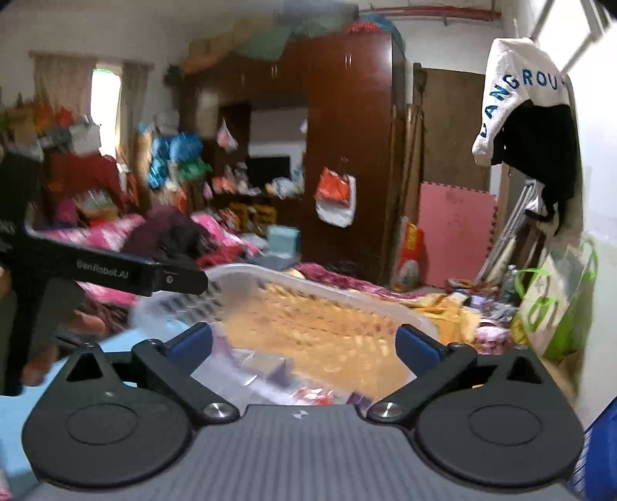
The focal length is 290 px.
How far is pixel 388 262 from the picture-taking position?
2.430 meters

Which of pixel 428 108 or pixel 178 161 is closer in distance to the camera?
pixel 428 108

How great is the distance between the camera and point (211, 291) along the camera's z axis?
35.5 cm

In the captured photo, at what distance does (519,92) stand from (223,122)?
285.8cm

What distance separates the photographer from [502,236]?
144.7cm

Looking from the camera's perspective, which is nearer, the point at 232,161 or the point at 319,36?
the point at 319,36

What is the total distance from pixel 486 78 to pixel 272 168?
2.381m

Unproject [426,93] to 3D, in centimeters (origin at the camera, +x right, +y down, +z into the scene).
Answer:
(112.8, -154.8, 221.1)

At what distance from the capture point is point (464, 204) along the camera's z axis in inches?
87.55

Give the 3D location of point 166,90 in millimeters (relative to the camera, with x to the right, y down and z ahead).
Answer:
(-1900, -2276, 3075)

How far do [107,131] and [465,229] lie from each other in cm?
403.2

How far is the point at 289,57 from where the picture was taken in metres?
2.235

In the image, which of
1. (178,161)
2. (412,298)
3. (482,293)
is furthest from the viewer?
(178,161)

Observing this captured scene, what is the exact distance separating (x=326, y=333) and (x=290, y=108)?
2.992m

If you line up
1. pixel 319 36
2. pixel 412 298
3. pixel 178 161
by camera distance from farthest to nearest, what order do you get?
pixel 178 161 > pixel 319 36 > pixel 412 298

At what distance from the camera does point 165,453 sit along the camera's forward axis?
3.9cm

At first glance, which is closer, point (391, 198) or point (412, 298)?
point (412, 298)

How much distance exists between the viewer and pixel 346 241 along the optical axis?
2425 mm

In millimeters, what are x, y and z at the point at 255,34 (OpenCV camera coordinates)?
(-539, -2356, 2324)

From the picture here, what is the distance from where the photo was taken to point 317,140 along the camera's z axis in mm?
2338

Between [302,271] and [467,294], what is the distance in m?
0.869

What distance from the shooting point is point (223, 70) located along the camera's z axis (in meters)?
2.619

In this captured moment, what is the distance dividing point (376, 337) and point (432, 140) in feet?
8.330
